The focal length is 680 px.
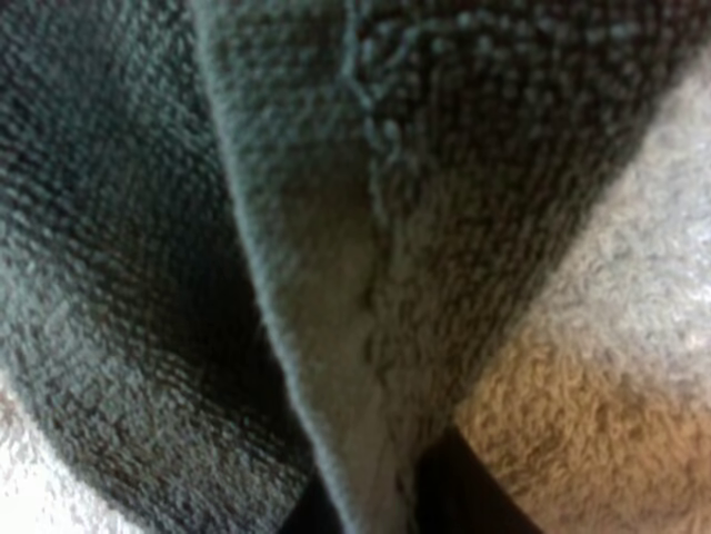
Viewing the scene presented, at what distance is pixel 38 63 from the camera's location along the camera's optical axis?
0.356 feet

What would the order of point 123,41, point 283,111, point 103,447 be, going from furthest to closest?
point 103,447, point 123,41, point 283,111

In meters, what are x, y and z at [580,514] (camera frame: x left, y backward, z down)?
(-0.037, -0.121, 0.042)

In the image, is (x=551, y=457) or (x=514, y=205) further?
(x=551, y=457)

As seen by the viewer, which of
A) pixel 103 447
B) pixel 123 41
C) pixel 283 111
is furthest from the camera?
pixel 103 447

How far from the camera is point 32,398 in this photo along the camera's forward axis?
128mm

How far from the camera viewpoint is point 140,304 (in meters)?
0.118

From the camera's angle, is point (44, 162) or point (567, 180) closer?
point (567, 180)

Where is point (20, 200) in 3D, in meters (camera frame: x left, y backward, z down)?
(0.058, -0.114, -0.013)

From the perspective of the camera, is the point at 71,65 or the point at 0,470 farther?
the point at 0,470

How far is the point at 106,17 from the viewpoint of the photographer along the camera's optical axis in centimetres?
10.5

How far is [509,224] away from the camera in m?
0.093

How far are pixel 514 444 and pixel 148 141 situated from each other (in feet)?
0.263

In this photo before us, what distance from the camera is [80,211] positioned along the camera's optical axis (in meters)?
0.114

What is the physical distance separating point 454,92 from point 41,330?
0.085 m

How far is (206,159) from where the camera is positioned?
11.0 centimetres

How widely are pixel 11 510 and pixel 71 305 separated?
64 mm

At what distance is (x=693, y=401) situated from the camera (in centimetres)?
10.7

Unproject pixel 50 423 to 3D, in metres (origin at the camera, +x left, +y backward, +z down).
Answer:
(0.060, -0.129, 0.027)

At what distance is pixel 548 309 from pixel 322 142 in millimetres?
45

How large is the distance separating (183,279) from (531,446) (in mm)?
67

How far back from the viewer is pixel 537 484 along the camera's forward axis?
120mm

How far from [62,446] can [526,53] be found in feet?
0.359
